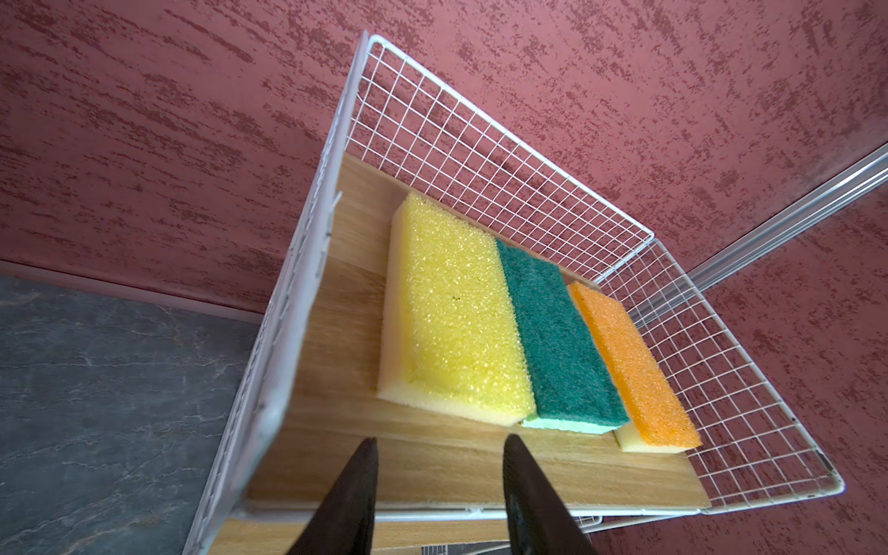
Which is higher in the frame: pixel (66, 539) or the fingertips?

the fingertips

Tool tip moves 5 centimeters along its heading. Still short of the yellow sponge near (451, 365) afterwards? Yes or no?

no

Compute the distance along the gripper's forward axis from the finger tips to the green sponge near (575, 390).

~6.2 centimeters

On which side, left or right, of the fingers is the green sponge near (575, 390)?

right

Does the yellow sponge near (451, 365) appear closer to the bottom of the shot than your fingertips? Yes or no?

no

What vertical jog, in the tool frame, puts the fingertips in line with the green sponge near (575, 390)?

3.9 centimeters down

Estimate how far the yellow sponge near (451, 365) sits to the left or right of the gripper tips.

0.6 centimeters to the right

